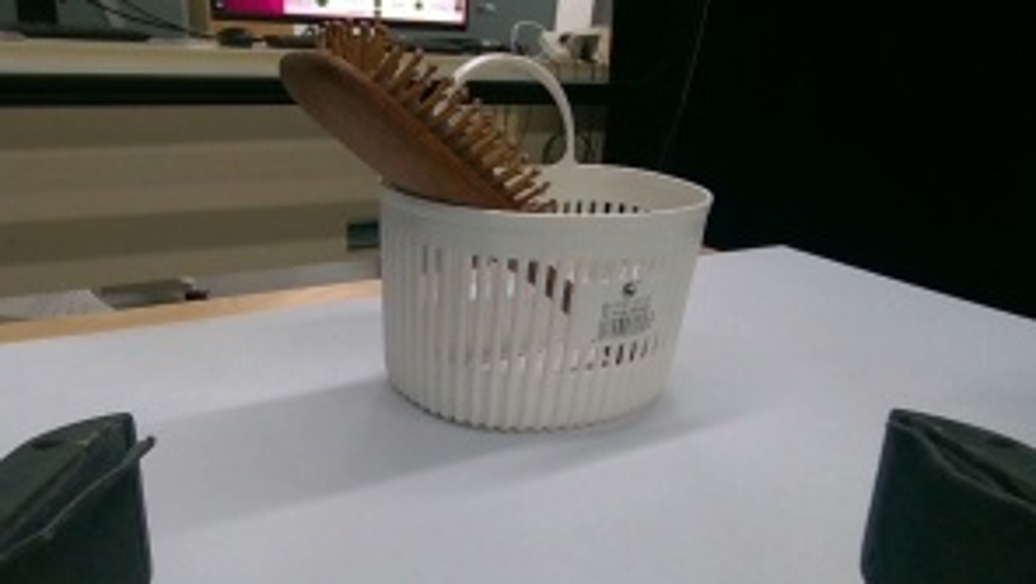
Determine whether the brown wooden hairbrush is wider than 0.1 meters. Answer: no
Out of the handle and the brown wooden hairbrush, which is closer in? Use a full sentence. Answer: The handle and the brown wooden hairbrush differ in depth, and the closer of them is the brown wooden hairbrush.
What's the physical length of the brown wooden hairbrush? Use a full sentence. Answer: At its longest, the brown wooden hairbrush measures roughly 0.097 meters.
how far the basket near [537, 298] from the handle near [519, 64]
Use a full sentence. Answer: A string stretched from the basket near [537, 298] to the handle near [519, 64] would measure 0.139 meters.
